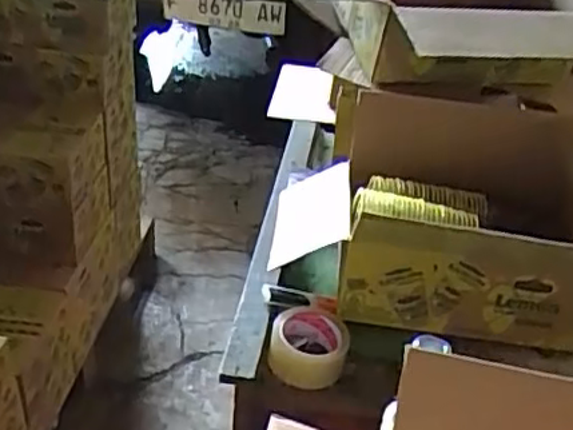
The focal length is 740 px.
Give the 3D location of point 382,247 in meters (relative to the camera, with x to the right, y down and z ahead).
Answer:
(0.120, 0.041, 0.926)

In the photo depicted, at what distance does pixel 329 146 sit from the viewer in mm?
1385

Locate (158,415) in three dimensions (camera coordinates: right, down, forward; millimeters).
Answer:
(-302, 473, 1756)

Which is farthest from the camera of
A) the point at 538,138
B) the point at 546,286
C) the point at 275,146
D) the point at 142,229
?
the point at 275,146

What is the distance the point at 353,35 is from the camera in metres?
1.191

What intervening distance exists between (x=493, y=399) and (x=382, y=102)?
1.623 feet

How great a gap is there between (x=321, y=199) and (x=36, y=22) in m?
0.686

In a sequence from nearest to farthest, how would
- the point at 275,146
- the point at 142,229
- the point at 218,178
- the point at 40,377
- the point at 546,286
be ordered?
the point at 546,286 < the point at 40,377 < the point at 142,229 < the point at 218,178 < the point at 275,146

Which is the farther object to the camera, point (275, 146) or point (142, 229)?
point (275, 146)

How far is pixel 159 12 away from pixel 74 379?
1.521 metres

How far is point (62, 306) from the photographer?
146.1 cm

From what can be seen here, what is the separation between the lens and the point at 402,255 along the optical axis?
936 millimetres

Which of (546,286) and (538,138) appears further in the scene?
(538,138)

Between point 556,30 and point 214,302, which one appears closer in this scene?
point 556,30

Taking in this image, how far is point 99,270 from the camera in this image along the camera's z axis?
5.504 feet

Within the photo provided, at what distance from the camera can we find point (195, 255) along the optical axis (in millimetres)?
2242

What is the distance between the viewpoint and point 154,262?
217.2 centimetres

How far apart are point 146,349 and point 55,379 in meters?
0.449

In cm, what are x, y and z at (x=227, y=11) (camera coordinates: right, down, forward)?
(-18.6, -64.4, 235.5)

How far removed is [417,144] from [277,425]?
544 millimetres

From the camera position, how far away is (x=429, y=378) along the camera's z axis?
70.5 cm

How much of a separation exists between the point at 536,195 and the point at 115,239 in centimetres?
104.7

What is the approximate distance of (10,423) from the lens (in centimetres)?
124.9
